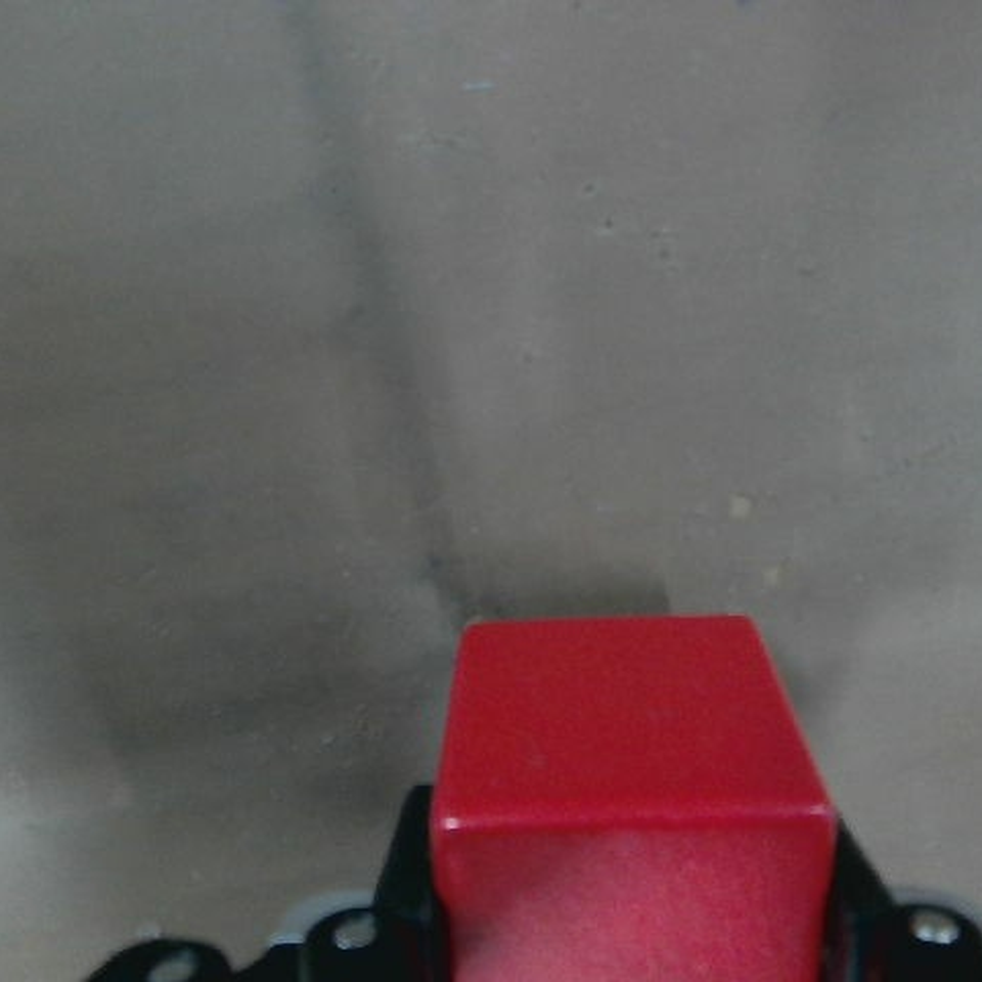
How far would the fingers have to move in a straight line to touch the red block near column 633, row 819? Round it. approx 5cm
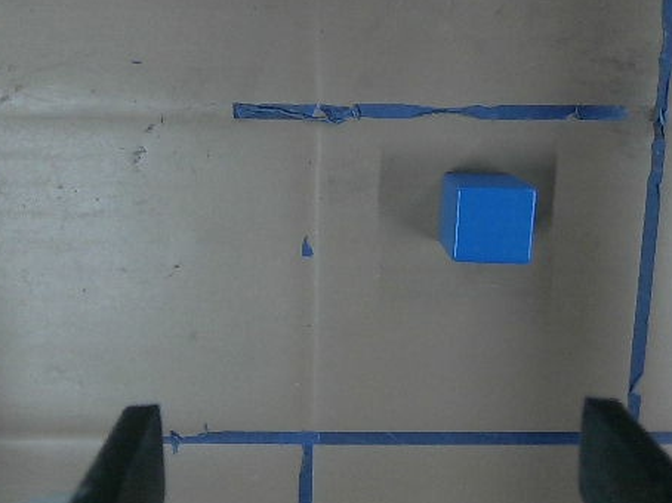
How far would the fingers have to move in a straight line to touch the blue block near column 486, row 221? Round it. approx 28cm
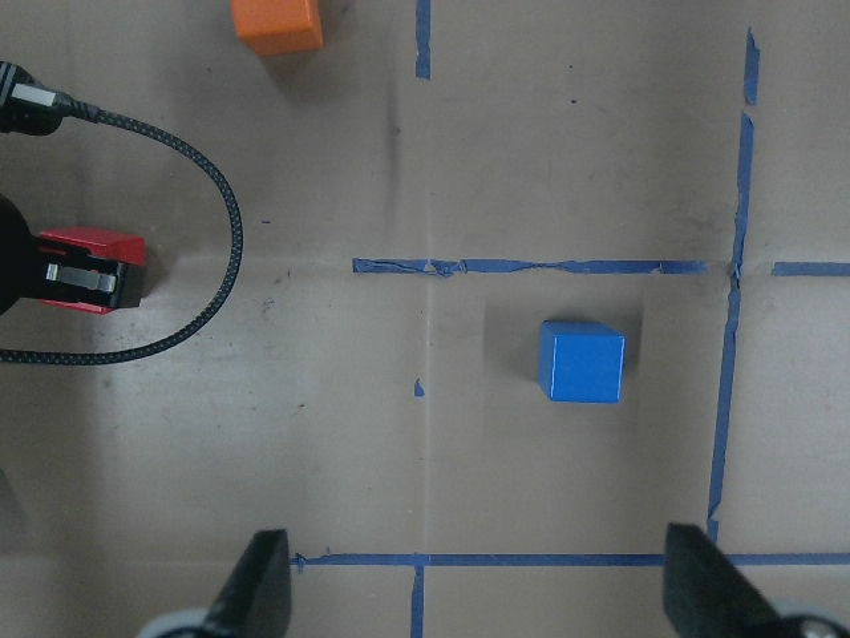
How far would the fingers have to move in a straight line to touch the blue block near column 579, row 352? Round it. approx 28cm
